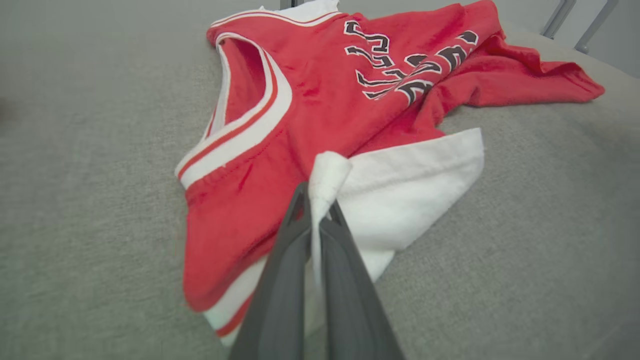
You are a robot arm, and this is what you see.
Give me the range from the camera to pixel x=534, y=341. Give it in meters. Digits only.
0.103
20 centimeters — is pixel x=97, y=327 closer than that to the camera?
yes
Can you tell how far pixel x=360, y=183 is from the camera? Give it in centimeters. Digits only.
11.3
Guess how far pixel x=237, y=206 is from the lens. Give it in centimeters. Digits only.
11.5
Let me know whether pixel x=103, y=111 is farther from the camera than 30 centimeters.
no
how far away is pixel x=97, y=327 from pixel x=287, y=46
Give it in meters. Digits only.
0.223
